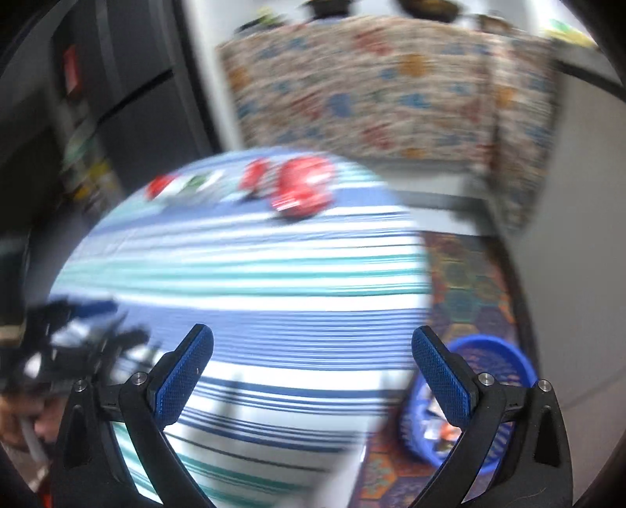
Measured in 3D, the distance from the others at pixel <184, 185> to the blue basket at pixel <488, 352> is 0.627 m.
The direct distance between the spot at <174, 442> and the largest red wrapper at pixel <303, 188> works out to 0.285 m.
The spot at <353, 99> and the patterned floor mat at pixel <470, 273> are 0.726 m apart.
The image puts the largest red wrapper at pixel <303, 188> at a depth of 0.275 m.
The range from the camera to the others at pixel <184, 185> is 0.322 m.
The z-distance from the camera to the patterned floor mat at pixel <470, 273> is 0.704 m.
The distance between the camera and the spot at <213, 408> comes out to 0.142 m.
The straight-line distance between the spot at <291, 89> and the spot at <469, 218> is 0.900 m.
